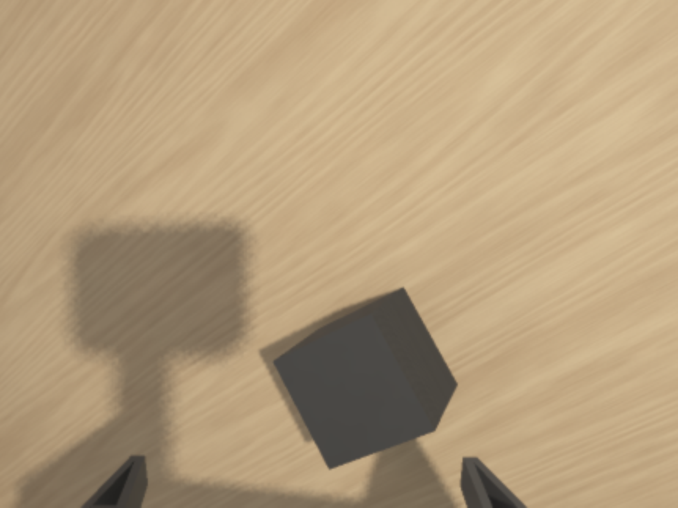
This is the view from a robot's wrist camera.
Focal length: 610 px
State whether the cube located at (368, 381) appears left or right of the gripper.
Right
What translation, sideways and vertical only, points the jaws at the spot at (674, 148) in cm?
9.5 centimeters to the right and 6.6 centimeters up
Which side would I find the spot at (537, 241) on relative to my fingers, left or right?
Right
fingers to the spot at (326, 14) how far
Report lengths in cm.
13.4 centimeters
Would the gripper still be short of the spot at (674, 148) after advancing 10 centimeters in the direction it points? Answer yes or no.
No
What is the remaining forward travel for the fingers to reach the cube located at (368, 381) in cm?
2.8 centimeters
